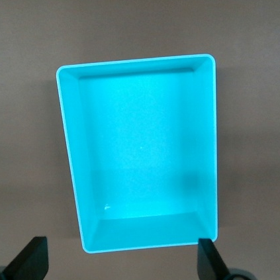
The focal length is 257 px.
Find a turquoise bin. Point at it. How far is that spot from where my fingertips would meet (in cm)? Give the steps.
Where the fingertips would meet: pixel (125, 244), depth ~ 16.4 cm
Turquoise bin: pixel (213, 136), depth ~ 36.9 cm
Ahead = object depth - fingertip depth = 36.9 - 16.4 = 20.5 cm
Right of the fingertips ~ 11.4 cm
Down from the fingertips ~ -8.0 cm
Straight-line distance = sqrt(ahead**2 + right**2 + down**2) = sqrt(20.5**2 + 11.4**2 + (-8.0)**2) = 24.8 cm
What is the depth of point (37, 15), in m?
0.40
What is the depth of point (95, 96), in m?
0.43
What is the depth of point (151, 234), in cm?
42.9
